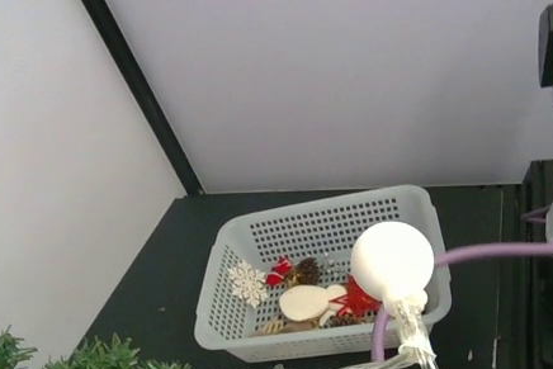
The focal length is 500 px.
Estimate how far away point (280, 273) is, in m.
0.85
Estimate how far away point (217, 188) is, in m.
1.21
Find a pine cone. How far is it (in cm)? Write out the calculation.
Location: (306, 273)
Edges: (289, 272), (319, 270)
Span in the image = √((319 - 289)² + (272 - 270)²) = 30 px
Real span ≈ 5.1 cm
Distance from the camera = focal length · real span / span in the image = 500 · 5.1 / 30 = 85.0 cm
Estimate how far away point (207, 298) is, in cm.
74.6
